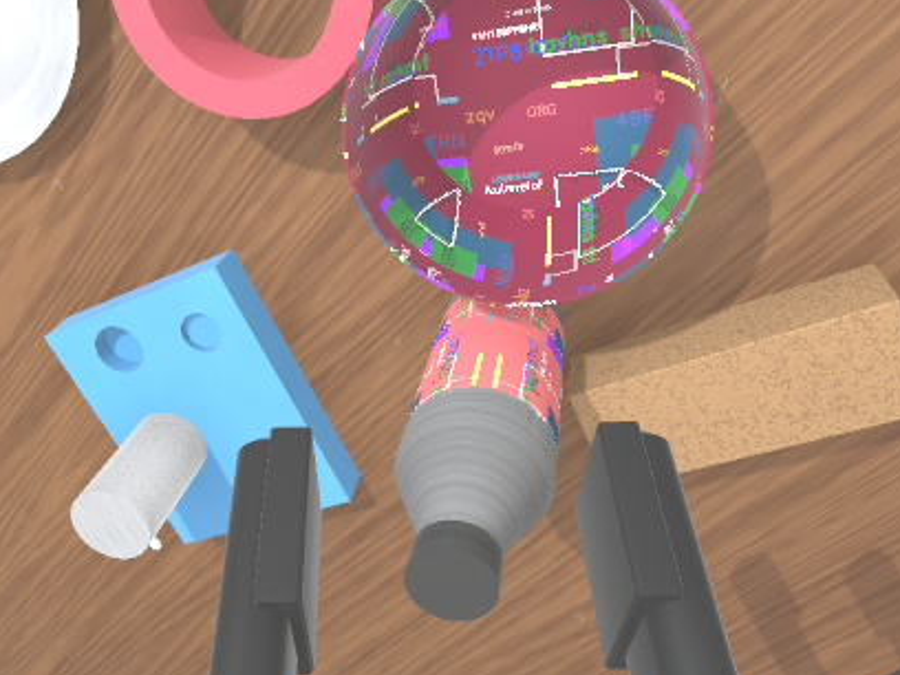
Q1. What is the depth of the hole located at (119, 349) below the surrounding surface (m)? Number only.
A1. 0.01

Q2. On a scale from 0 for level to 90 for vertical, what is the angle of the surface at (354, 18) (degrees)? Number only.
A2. 1

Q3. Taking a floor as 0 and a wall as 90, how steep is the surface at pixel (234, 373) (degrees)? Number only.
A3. 0

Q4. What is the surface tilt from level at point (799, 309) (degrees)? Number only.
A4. 90

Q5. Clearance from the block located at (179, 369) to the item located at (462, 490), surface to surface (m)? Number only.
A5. 0.08

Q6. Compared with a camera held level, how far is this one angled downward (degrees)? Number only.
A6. 61

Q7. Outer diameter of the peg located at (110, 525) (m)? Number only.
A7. 0.04

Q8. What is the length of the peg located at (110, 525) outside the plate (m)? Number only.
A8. 0.07

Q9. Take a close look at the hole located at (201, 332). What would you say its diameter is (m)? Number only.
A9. 0.02

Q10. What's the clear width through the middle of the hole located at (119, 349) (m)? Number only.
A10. 0.03

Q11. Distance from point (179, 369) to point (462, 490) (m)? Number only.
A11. 0.21

